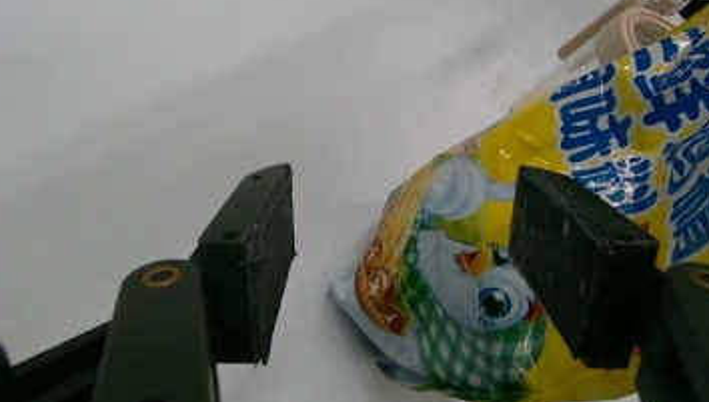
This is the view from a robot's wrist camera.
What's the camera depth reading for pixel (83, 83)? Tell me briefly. Pixel (83, 83) sits 195 millimeters from the camera.
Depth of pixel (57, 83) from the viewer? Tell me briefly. From where the picture was taken, pixel (57, 83) is about 190 millimeters away.
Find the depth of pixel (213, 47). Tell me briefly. From the viewpoint of this photo, pixel (213, 47) is 230 millimeters away.
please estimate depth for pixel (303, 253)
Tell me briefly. Measured from the camera, pixel (303, 253) is 204 millimeters away.
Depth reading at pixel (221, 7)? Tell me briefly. Pixel (221, 7) appears at a camera distance of 244 millimeters.
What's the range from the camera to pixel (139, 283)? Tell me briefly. The range from the camera to pixel (139, 283) is 66 millimeters.
